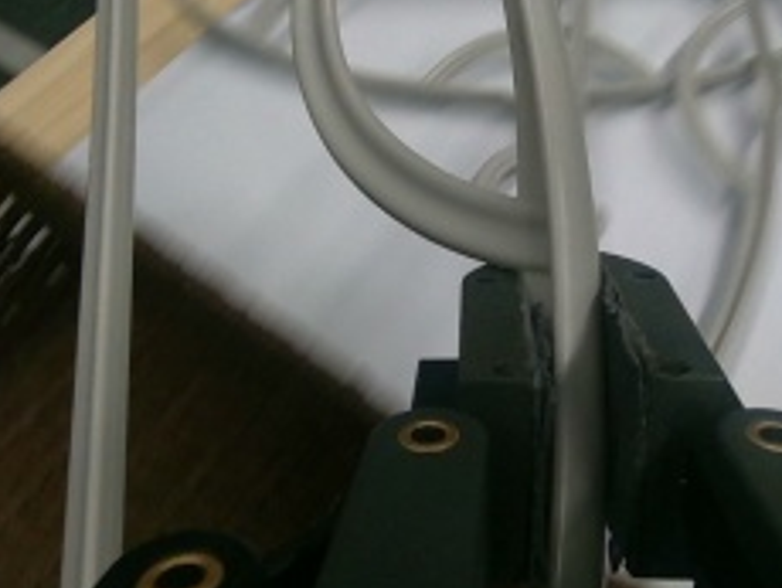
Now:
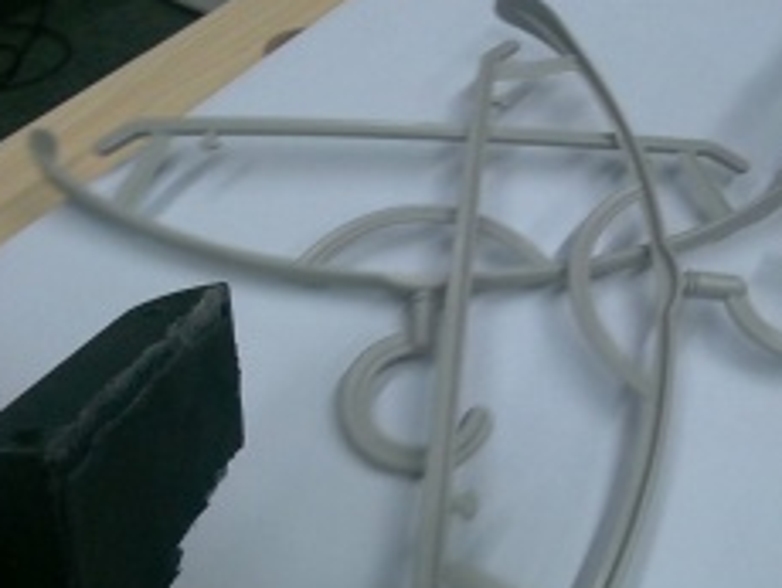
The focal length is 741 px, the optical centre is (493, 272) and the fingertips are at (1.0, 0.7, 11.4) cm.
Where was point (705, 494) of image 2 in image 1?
out of view
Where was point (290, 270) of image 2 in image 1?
[415, 89]
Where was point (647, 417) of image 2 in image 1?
[751, 214]
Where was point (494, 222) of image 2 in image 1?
[602, 41]
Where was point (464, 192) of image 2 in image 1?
[572, 13]
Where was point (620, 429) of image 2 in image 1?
[725, 225]
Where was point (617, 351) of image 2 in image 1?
[722, 157]
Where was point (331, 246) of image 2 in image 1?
[451, 67]
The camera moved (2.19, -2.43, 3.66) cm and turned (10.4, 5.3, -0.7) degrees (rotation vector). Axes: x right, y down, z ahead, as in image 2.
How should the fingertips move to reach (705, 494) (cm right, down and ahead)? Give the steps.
Same point in image 1: out of view, so can't triangulate
Estimated depth ~ 30.1 cm
Right of the camera = (x - centre x) * depth / focal length = (705 - 493) * 30.1 / 741 = 8.6 cm
Down from the camera = (y - centre y) * depth / focal length = (494 - 272) * 30.1 / 741 = 9.0 cm
Offset = (right, down, depth) - fingertips = (8.6, 9.0, 30.1) - (1.0, 0.7, 11.4) = (7.6, 8.3, 18.7) cm
Between the fingers? no
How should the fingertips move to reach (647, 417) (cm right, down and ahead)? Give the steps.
Same point in image 1: (751, 214)
Lens distortion: small
Without the rotation = (751, 214) rotated by (-10.4, -5.3, 0.7) degrees = (677, 351)
Parallax in y = 351 - 417 = -66 px
Pixels from centre = 351 - 272 = 79 px
Depth = (focal length * move down - pixels from centre * move ahead) / parallax = (741 * (-2.43) - 79 * 3.66) / (-66) = (-1800.63 - 289.14) / (-66) = -2089.77 / (-66) = 31.7 cm
Right of the camera = (x - centre x) * depth / focal length = (647 - 493) * 31.7 / 741 = 6.6 cm
Down from the camera = (y - centre y) * depth / focal length = (417 - 272) * 31.7 / 741 = 6.2 cm
Offset = (right, down, depth) - fingertips = (6.6, 6.2, 31.7) - (1.0, 0.7, 11.4) = (5.6, 5.5, 20.3) cm
Between the fingers? no
